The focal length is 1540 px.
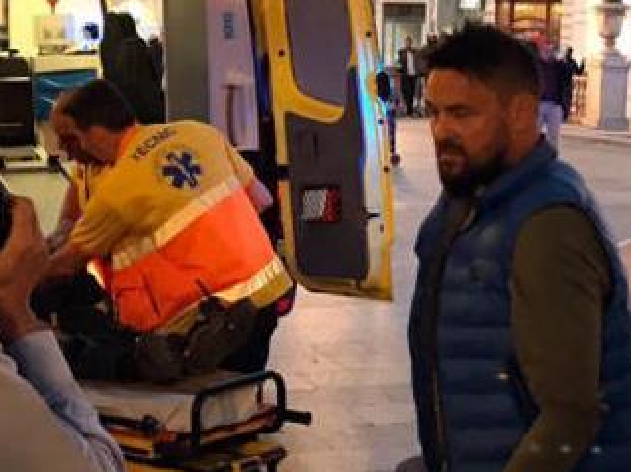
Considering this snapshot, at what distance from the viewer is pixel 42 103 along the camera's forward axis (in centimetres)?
1062

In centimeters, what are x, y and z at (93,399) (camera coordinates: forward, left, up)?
(461, 67, -50)

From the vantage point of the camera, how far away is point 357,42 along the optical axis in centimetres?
677

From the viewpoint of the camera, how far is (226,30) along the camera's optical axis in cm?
750

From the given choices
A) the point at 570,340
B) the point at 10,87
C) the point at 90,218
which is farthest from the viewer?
the point at 10,87

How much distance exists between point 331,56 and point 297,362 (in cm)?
245

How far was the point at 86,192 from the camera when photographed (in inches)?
210

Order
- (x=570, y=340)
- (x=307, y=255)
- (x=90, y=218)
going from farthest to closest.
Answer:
(x=307, y=255)
(x=90, y=218)
(x=570, y=340)

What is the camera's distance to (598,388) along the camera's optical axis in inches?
117

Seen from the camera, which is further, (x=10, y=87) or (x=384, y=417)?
(x=10, y=87)

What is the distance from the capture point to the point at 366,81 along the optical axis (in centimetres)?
686

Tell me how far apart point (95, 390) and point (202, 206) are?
658 mm

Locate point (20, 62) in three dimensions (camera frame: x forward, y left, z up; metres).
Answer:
(10.11, 1.96, 1.16)

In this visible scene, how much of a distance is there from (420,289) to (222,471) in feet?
5.08

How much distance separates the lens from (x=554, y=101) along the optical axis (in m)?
19.5

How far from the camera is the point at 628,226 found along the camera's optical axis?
607 inches

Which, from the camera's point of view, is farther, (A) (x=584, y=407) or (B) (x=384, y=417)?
(B) (x=384, y=417)

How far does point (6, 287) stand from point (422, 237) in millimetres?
1214

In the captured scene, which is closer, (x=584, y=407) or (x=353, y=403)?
(x=584, y=407)

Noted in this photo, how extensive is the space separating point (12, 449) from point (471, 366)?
1.16m

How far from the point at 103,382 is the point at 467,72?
201cm

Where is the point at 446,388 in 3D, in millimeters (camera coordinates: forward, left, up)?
(3058, -254, -298)

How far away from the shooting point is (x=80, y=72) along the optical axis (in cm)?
1093
